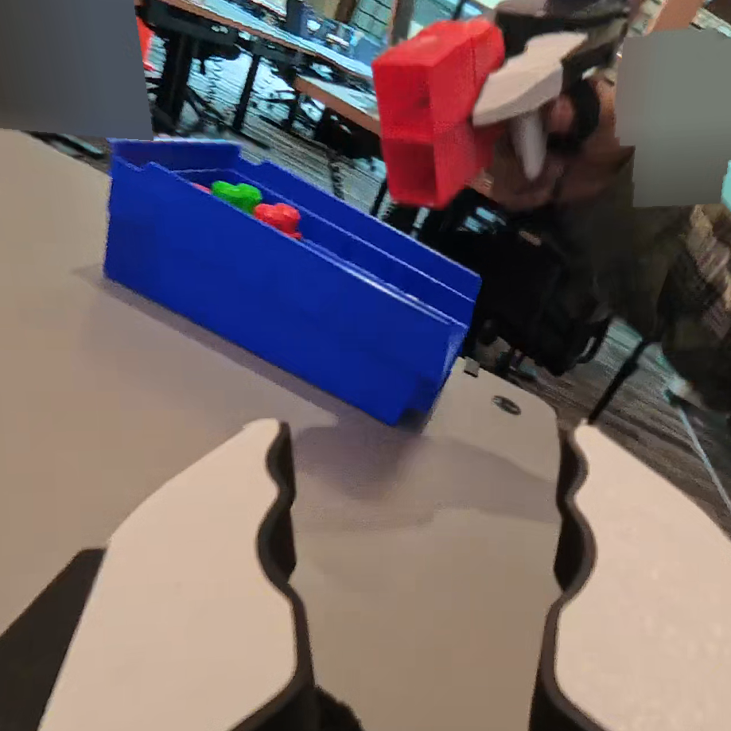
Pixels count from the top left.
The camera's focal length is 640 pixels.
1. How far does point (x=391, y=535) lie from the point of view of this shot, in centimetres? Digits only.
39.2
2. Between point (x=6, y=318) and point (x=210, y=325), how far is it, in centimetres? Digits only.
14.3
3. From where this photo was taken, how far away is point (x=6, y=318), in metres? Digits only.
0.444
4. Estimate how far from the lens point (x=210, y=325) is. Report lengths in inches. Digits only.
21.4
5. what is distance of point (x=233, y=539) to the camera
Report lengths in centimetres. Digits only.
9.1
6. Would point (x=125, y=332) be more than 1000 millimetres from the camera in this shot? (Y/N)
N
